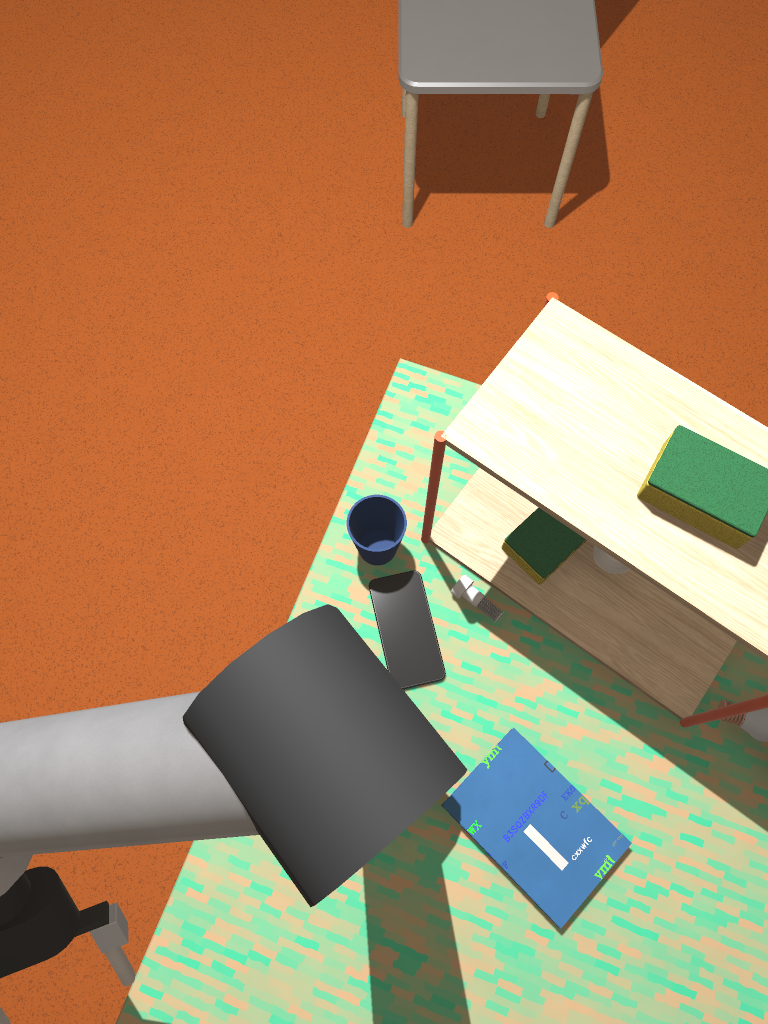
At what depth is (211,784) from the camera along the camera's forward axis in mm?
412

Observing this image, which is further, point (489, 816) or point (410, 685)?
point (410, 685)

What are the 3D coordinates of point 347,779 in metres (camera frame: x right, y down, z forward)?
(-0.017, 0.127, 0.380)

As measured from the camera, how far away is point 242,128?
2.25 m

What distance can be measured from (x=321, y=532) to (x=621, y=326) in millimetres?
929

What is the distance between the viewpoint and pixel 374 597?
104.8 cm

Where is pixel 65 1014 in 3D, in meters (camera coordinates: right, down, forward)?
(-0.606, 0.956, 1.516)

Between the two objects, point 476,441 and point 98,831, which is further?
point 476,441

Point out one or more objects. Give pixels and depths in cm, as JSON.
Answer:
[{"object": "sponge", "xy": [708, 487], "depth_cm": 71.3}]

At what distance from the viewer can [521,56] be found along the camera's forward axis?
1725 mm

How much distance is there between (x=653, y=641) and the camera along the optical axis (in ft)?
3.36

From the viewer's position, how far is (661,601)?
104.1cm

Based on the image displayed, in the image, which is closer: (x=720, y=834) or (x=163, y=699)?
(x=163, y=699)

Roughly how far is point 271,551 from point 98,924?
1.24 meters

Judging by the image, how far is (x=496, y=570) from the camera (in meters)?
1.06

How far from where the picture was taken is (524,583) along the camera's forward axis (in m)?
1.05

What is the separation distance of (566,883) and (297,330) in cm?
148.4

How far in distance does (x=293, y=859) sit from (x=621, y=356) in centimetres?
60.1
